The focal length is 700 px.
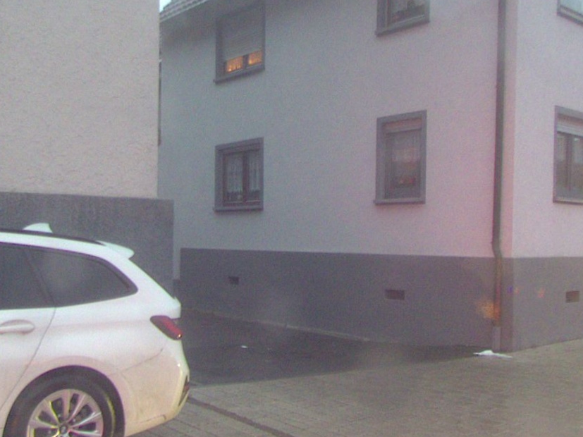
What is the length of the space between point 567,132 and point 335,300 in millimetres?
4596

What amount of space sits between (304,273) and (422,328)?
2.73 meters

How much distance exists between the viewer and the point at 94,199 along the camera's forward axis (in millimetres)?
6227

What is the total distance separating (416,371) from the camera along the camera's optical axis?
8268 mm

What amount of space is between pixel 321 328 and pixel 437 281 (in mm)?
2561

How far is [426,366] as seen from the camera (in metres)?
8.65

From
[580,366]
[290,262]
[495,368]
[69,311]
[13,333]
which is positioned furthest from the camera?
[290,262]

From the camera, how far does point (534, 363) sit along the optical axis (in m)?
9.28

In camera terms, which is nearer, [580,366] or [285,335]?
[580,366]

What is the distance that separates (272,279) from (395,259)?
3.01 metres

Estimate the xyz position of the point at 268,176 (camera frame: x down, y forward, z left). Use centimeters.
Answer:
(-82, 1442, 49)

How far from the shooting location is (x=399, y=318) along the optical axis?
38.9 ft

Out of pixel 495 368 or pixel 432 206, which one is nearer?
pixel 495 368

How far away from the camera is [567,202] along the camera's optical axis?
11608 millimetres

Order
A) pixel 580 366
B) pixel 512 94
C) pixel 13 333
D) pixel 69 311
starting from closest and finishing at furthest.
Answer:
pixel 13 333
pixel 69 311
pixel 580 366
pixel 512 94

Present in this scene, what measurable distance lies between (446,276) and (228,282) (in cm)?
542

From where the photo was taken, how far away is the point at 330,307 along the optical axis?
12.9 m

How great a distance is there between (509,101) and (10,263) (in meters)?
8.50

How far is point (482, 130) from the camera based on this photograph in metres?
11.0

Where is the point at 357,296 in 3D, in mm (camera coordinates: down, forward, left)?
(1324, 12524, -1130)

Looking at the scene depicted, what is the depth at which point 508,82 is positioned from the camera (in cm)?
1068

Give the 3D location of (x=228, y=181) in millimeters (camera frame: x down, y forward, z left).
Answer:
(-798, 15706, 1443)

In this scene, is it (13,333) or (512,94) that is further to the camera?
(512,94)
